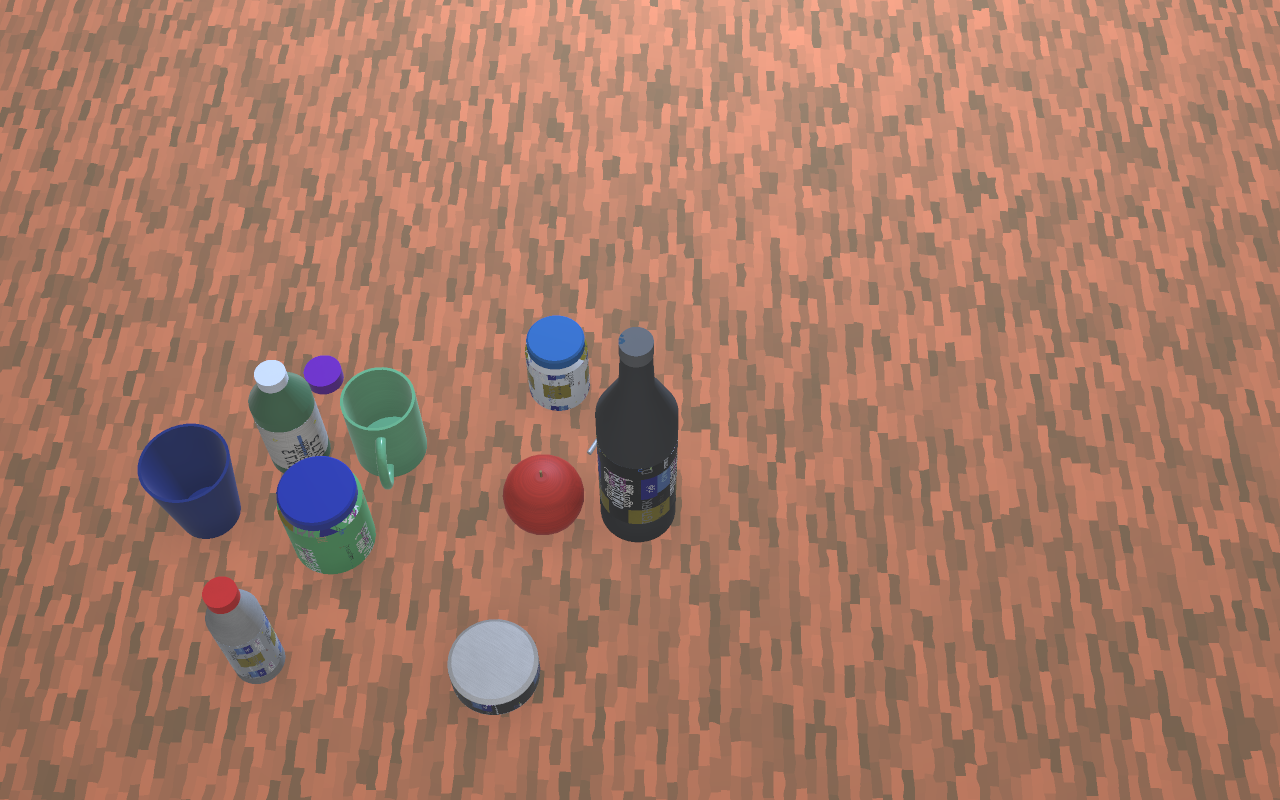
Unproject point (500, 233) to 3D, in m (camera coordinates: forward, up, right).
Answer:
(1.673, 0.190, -0.160)

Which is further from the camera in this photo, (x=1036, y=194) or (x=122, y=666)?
(x=1036, y=194)

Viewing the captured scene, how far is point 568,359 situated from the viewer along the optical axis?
1469 millimetres

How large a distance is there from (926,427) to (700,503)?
0.255 m

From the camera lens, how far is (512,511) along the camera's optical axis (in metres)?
1.428

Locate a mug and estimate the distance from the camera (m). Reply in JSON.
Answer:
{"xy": [382, 408], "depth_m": 1.523}

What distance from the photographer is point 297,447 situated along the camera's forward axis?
1459 mm

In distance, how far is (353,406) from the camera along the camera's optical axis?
4.863 ft

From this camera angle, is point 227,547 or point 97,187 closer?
point 227,547

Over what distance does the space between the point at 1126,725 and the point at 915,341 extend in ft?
1.506

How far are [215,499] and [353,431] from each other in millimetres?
146

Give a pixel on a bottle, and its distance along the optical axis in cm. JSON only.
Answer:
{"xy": [637, 445], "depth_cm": 130.4}

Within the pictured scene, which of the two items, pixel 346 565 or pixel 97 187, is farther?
pixel 97 187

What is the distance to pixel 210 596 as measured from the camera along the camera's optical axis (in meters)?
1.266

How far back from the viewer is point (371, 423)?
1.534m

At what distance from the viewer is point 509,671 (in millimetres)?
1355

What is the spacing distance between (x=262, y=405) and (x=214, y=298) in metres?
0.268

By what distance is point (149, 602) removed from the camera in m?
1.432

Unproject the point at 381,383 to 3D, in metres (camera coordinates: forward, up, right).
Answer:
(1.484, 0.017, -0.262)
